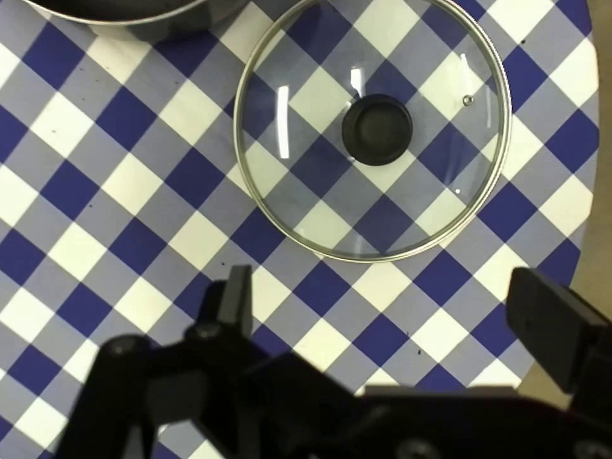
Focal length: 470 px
<question>Checking: how far is pixel (336, 226) from my camera right now?</question>
<answer>44.4 cm</answer>
<question>Let me check the distance from pixel (398, 53) to pixel (336, 226).</question>
<answer>16.4 cm</answer>
<question>is pixel (347, 40) closer than 20 cm to the camera
Write 1 for yes and 0 for no.</question>
<answer>0</answer>
<question>Where along the depth axis is pixel (447, 347), counting from the camera?</question>
<answer>47.6 cm</answer>
